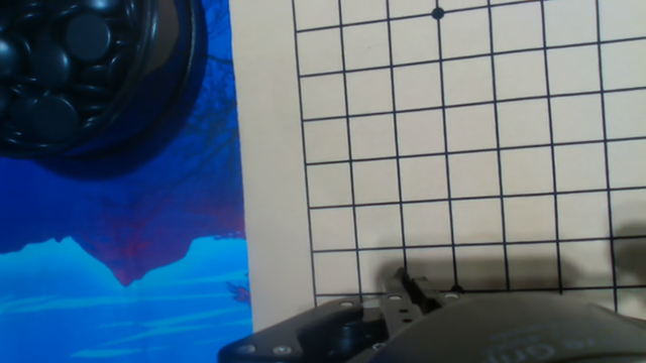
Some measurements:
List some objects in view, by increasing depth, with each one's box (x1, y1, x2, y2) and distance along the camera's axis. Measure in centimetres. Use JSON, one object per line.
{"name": "black bowl", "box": [0, 0, 207, 158], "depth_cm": 20.4}
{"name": "white go board", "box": [231, 0, 646, 329], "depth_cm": 22.1}

